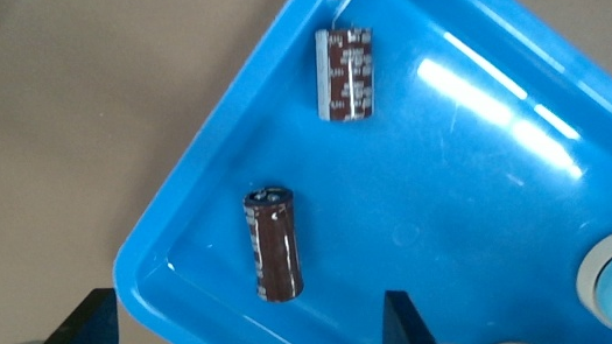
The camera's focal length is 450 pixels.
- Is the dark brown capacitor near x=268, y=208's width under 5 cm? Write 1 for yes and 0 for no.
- 1
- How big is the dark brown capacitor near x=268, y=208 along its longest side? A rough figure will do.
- 6 cm
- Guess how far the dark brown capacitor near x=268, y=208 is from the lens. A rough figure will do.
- 25 cm
